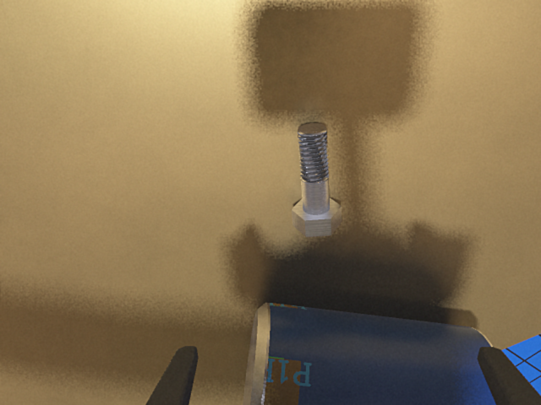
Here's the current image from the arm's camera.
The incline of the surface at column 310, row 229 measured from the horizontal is 0 deg.
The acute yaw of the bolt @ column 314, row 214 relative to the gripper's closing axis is 87 deg.
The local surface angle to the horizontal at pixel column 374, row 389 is 53 deg.
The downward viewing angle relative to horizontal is 59 deg.
